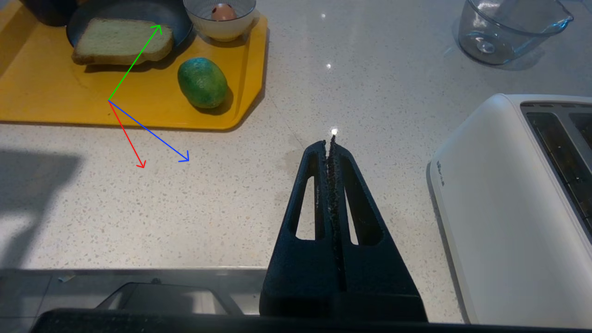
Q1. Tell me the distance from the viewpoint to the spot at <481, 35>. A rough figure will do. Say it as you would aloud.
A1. twenty inches

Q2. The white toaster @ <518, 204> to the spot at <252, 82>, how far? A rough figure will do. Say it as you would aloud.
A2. fourteen inches

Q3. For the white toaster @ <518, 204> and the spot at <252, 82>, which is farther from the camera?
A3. the spot at <252, 82>

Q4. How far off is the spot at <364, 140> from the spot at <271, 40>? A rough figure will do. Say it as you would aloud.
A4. ten inches

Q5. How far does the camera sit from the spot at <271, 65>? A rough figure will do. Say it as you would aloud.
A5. nineteen inches

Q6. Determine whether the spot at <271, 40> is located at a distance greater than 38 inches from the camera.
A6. no

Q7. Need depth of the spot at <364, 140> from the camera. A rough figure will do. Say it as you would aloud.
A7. sixteen inches

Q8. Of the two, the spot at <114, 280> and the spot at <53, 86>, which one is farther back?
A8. the spot at <53, 86>

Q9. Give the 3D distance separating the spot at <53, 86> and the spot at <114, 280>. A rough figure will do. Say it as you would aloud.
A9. thirteen inches

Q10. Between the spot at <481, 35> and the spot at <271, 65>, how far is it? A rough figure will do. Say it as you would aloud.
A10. fourteen inches

